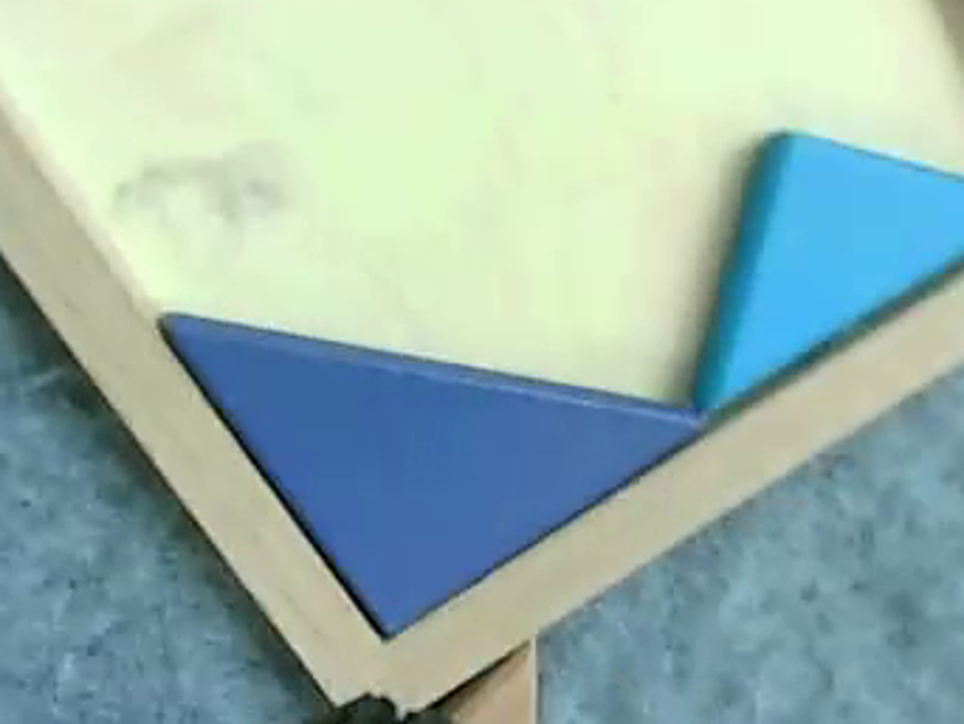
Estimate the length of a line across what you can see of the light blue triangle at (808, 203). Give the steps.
Physical span ≈ 2.7 cm
Endpoints: (768, 136), (876, 318)
Span in pixels = √((876 - 768)² + (318 - 136)²) = 212 px
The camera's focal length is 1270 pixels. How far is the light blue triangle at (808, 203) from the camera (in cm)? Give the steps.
Distance = focal length × physical span / span in pixels = 1270 × 2.7 / 212 = 16.2 cm
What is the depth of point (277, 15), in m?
0.15
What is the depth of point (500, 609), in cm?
16.4
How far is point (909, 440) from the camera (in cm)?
17.1
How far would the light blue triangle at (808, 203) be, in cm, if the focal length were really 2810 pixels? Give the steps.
Distance = focal length × physical span / span in pixels = 2810 × 2.7 / 212 = 35.8 cm
